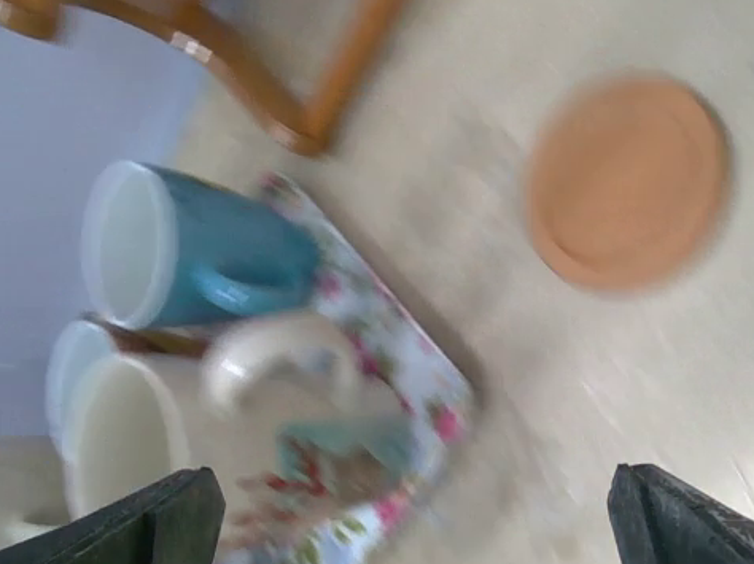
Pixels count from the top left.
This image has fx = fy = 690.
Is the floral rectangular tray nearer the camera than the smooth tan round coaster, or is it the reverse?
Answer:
The smooth tan round coaster is closest.
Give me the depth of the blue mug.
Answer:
About 32.4 centimeters.
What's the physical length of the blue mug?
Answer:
About 12.2 centimeters.
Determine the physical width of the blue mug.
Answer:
About 7.2 centimeters.
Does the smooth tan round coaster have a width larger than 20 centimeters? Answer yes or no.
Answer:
no
